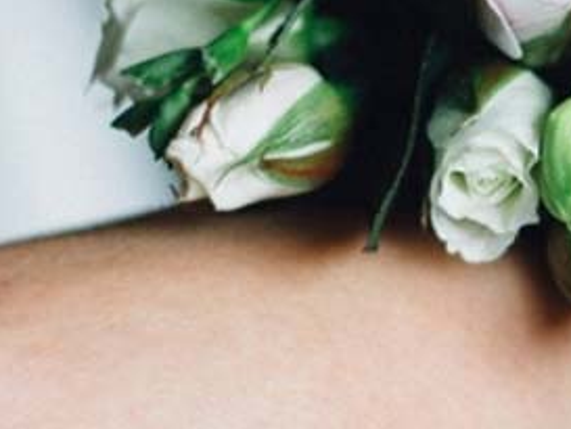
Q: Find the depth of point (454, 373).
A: about 49.1 cm
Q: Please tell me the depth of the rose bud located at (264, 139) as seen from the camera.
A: about 45.6 cm
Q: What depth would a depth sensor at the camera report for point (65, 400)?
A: about 45.2 cm
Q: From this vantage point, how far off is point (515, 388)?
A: about 49.8 cm
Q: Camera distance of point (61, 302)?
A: about 47.4 cm
